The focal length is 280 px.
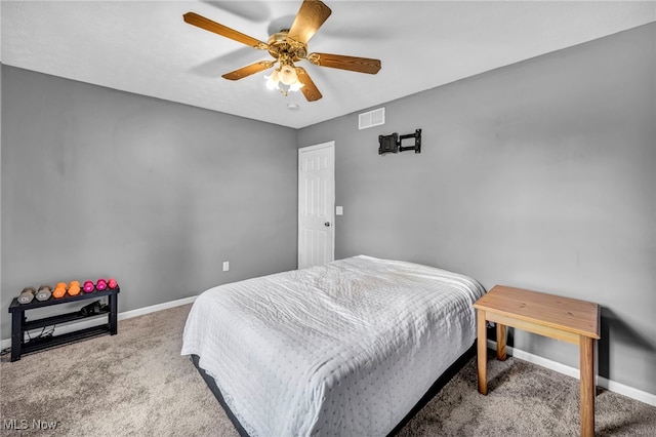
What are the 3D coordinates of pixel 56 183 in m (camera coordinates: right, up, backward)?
(-2.46, 0.32, -2.57)

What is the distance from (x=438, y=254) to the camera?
2807mm

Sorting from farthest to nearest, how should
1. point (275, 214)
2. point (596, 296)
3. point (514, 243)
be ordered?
point (275, 214), point (514, 243), point (596, 296)

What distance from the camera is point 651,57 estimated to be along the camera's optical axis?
1.78 meters

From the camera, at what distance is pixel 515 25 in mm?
1807

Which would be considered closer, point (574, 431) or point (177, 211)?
point (574, 431)

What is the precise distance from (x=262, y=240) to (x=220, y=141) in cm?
144

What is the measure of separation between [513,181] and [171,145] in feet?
11.3

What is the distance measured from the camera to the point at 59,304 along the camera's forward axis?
251cm

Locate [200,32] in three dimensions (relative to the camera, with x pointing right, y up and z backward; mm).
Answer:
(-846, 1233, -1873)

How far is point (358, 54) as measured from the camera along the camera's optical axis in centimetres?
214

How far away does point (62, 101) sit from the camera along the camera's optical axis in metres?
2.57

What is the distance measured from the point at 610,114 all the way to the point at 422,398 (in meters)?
2.26

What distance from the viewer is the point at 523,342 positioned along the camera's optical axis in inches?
91.3

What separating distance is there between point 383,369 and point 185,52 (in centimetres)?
251

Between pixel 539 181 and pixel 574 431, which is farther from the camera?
pixel 539 181

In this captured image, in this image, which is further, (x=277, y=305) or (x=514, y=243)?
(x=514, y=243)

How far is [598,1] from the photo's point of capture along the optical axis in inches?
62.6

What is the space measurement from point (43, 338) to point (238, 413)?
87.6 inches

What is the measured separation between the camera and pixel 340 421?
114 cm

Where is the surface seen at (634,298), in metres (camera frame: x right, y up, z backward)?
(2.02, -0.52, -1.86)

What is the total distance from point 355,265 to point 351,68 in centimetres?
183

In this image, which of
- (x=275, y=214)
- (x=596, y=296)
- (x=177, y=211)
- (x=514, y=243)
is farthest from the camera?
(x=275, y=214)
